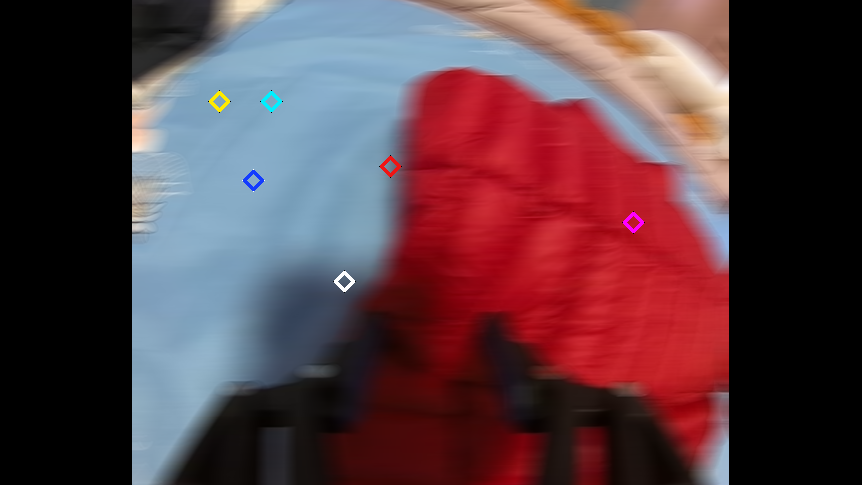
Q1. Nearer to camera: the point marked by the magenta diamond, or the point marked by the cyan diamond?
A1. The point marked by the magenta diamond.

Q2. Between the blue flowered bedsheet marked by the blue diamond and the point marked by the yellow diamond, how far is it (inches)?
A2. Around 4.3 inches.

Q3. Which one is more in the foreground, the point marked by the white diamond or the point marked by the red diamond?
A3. The point marked by the white diamond.

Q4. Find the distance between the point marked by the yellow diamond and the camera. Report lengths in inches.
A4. Around 6.2 inches.

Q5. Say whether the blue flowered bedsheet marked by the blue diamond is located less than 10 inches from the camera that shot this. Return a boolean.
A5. True

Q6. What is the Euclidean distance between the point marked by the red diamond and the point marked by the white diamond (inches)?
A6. Around 3.1 inches.

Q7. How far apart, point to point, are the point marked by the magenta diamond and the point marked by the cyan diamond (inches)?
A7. Around 10.1 inches.

